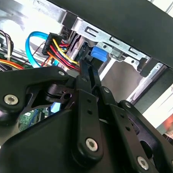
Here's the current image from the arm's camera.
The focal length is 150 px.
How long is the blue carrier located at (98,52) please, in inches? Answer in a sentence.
The estimate for the length of the blue carrier located at (98,52) is 0.7 inches.

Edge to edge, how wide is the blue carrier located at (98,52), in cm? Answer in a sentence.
For the blue carrier located at (98,52), the width is 1.0 centimetres.

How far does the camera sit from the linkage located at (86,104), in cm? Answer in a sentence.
The linkage located at (86,104) sits 8.9 centimetres from the camera.

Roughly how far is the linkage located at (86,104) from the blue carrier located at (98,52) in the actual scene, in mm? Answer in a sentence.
Between the linkage located at (86,104) and the blue carrier located at (98,52), the distance is 76 millimetres.

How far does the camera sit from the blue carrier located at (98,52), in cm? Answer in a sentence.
Measured from the camera, the blue carrier located at (98,52) is 15.0 centimetres away.

